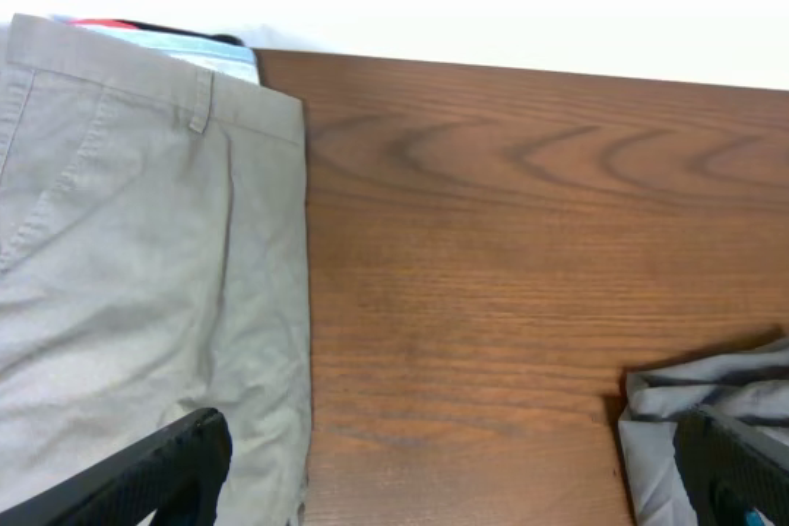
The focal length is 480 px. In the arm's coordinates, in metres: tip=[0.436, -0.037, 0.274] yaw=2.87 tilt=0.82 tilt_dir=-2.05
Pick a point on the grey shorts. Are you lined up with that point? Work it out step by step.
Grey shorts: at (744, 386)
Where the gripper would land if lowered straight down: (374, 432)
Offset right in the image ≈ 0.312 m
Offset up in the image ≈ 0.039 m
Image right, in the arm's axes = (cos(yaw), sin(yaw)) = (cos(2.87), sin(2.87)) = (-0.963, 0.268)
Image up, in the arm's axes = (-sin(yaw), cos(yaw)) = (-0.268, -0.963)
Move = offset right · image right + offset up · image up = 0.312 · (-0.963, 0.268) + 0.039 · (-0.268, -0.963) = (-0.311, 0.046) m
New position = tip + move = (0.436, -0.037) + (-0.311, 0.046) = (0.125, 0.009) m
Length of the move = √((-0.311)² + 0.046²) = 0.314 m
Lined up (within 0.02 m)? 0.314 ≥ 0.02, so no
